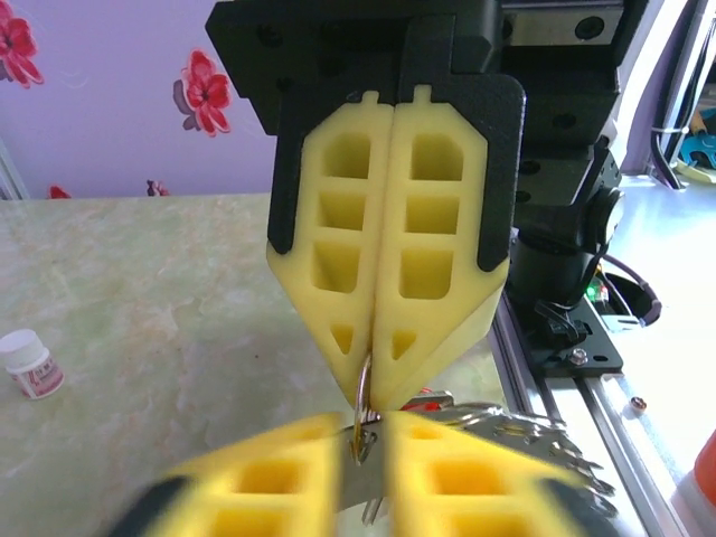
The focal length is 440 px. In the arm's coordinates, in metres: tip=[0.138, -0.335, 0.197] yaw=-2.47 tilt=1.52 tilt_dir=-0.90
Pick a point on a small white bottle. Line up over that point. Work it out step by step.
Small white bottle: pixel (30, 363)
Spot straight below the gripper: (363, 405)
Offset right in the picture ≈ -0.262 m
Offset up in the picture ≈ 0.170 m
Picture right, in the arm's axes = (cos(yaw), sin(yaw)) = (cos(-2.47), sin(-2.47)) = (-0.783, -0.622)
Picture up, in the arm's axes = (-sin(yaw), cos(yaw)) = (0.622, -0.783)
Move = offset right * picture right + offset up * picture up = -0.262 * (-0.783, -0.622) + 0.170 * (0.622, -0.783) = (0.311, 0.030) m
New position = tip + move = (0.138, -0.335) + (0.311, 0.030) = (0.449, -0.305) m
Length of the move = sqrt(0.311^2 + 0.030^2) = 0.312 m
Already lined up (within 0.02 m)? 0.312 >= 0.02, so no
